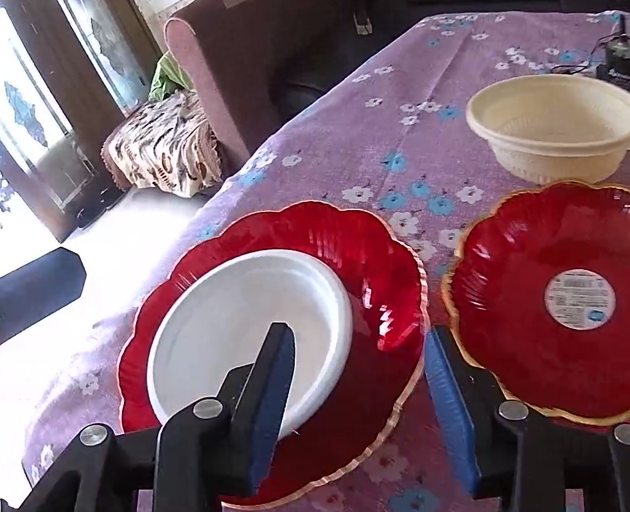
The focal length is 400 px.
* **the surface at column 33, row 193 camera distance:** 240.1 centimeters
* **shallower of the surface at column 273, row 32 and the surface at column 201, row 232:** the surface at column 201, row 232
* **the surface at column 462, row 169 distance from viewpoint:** 30.4 centimeters
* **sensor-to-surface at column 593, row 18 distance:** 40.7 centimeters
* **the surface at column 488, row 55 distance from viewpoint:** 43.6 centimeters
